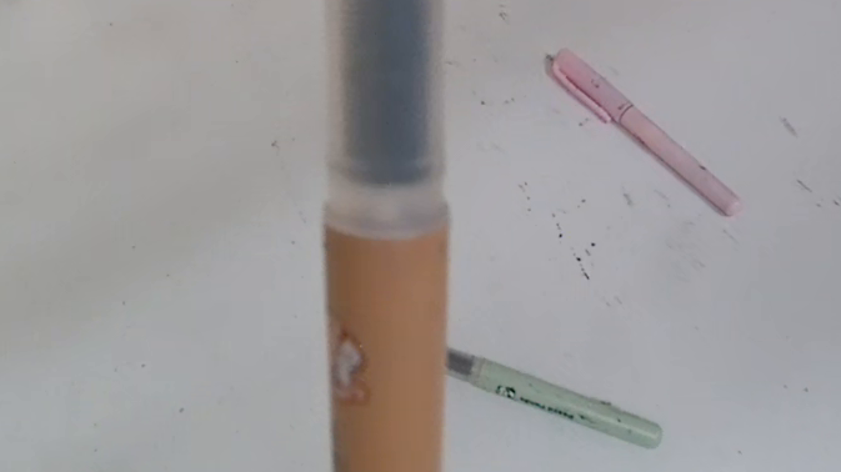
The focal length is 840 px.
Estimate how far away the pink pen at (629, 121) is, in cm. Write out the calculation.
Actual size ≈ 13.6 cm
Endpoints: (552, 56), (735, 210)
Size in pixels = √((735 - 552)² + (210 - 56)²) = 239 px
Depth = focal length × actual size / size in pixels = 840 × 13.6 / 239 = 47.8 cm
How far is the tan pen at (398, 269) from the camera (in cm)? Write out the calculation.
Actual size ≈ 1.1 cm
Endpoints: (326, 269), (446, 269)
Size in pixels = 446 - 326 = 120 px
Depth = focal length × actual size / size in pixels = 840 × 1.1 / 120 = 7.7 cm
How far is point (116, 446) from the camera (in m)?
0.349
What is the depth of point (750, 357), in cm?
38.5
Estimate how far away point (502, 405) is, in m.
0.367
